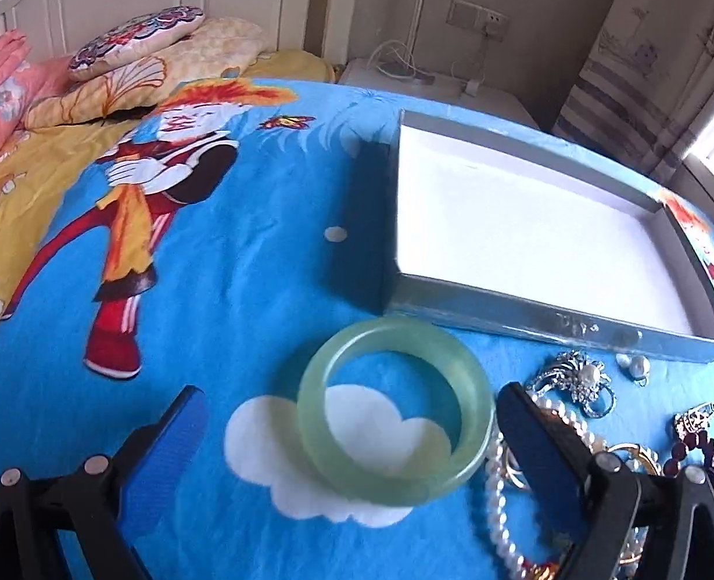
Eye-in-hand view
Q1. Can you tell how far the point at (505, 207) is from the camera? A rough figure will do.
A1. 0.24 m.

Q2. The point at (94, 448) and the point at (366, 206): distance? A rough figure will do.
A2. 0.20 m.

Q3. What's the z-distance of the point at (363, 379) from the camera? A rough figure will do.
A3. 0.15 m.

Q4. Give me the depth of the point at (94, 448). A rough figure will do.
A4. 0.11 m.

